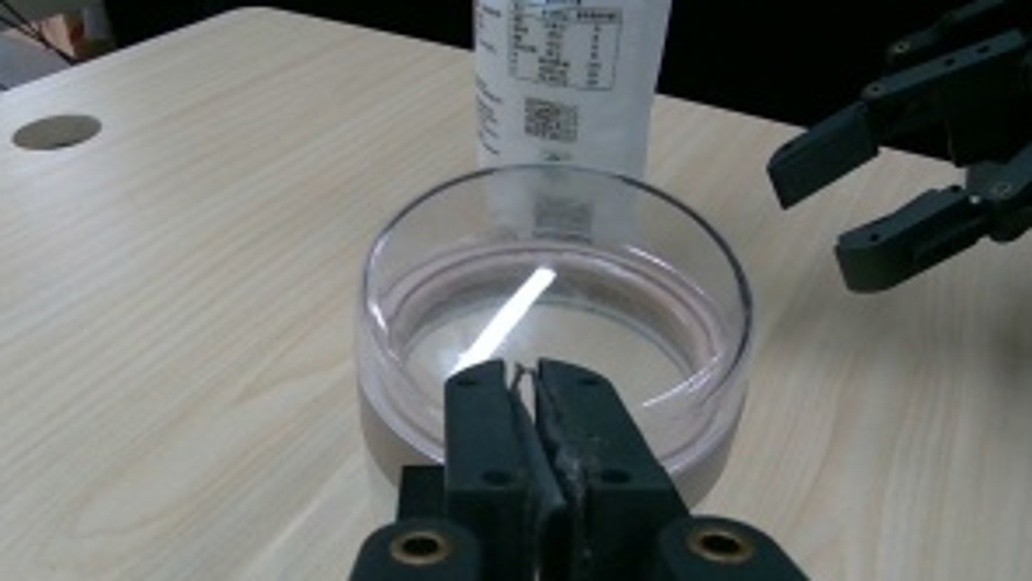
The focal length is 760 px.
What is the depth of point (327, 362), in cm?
29.3
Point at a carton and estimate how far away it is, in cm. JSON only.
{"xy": [575, 75], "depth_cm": 26.9}
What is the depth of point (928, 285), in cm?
34.0
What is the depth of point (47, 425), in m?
0.264
